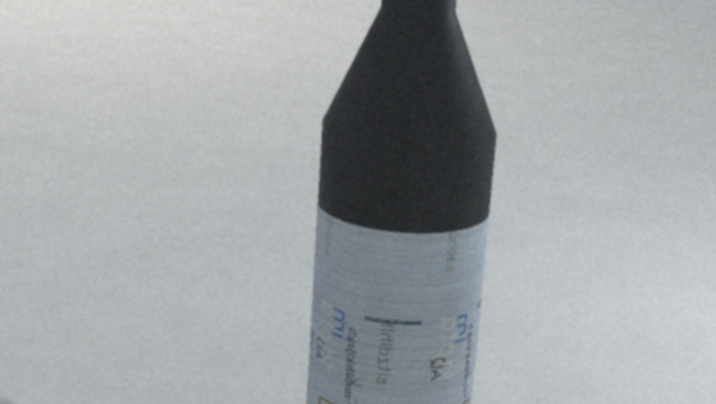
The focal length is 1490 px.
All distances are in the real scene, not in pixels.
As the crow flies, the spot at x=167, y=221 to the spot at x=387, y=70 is 19 in.
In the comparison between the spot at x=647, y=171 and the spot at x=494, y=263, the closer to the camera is the spot at x=494, y=263.
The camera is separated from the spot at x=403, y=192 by 24 in.
